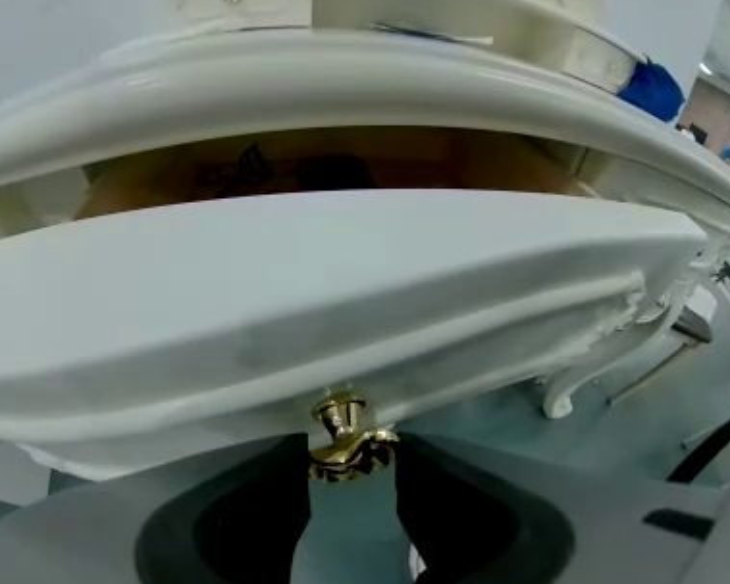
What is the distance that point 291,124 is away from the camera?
95mm

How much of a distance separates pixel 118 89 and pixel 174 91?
0.020m

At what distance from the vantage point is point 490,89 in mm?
98

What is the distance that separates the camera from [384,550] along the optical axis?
0.542 meters

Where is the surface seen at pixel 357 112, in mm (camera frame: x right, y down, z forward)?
(-2, -65, 96)

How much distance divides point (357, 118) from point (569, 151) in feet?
0.567

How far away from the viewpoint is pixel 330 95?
88 millimetres

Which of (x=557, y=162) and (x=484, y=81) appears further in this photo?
(x=557, y=162)

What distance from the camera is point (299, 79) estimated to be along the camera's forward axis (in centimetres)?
8.1

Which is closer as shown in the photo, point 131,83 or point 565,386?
point 131,83

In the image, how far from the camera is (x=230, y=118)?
85mm

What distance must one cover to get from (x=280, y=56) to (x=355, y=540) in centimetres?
80.3

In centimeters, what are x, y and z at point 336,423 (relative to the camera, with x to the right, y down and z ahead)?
(-1.0, 4.5, 9.5)

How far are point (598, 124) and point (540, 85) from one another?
0.048 m

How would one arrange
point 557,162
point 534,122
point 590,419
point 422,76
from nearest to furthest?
point 422,76
point 534,122
point 557,162
point 590,419

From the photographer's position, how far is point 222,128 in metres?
0.088

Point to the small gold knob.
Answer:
[351, 434]

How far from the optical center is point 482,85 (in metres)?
0.097
